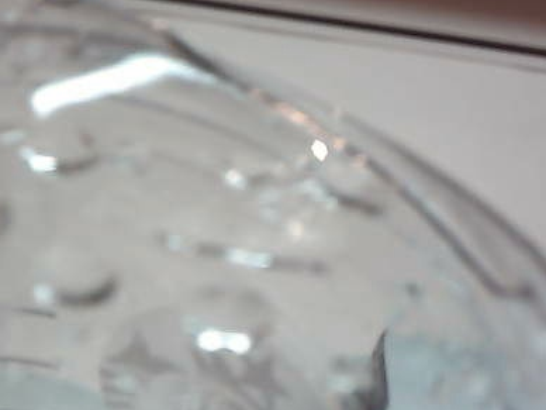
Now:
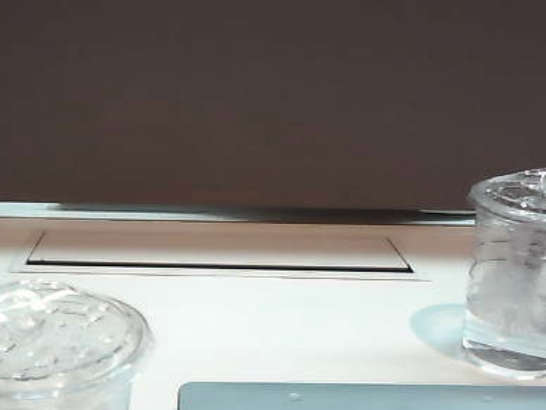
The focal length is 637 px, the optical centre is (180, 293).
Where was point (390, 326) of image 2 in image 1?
out of view
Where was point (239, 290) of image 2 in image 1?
[442, 90]
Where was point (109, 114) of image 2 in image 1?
out of view
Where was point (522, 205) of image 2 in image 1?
out of view
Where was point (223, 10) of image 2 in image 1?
out of view
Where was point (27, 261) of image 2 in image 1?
out of view
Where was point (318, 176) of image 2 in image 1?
out of view
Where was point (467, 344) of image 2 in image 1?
out of view
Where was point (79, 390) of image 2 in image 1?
out of view
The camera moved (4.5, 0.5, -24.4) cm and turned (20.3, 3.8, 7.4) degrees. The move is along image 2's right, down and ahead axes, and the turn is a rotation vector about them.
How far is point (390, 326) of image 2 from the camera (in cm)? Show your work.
Match in image 1: out of view, so can't triangulate
Depth by eye ≈ 52.3 cm
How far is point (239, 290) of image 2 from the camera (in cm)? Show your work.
Match in image 1: (442, 90)
Lens distortion: small
Without the rotation = (442, 90) rotated by (-20.3, -3.8, -7.4) degrees = (369, 297)
Parallax in x = 369 − 239 = 130 px
Pixels from centre = 369 − 180 = 189 px
Depth = (focal length × move right − pixels from centre × move ahead) / parallax = (637 × 4.5 − 189 × (-24.4)) / 130 = (2866.5 − (-4611.6)) / 130 = 7478.1 / 130 = 57.5 cm
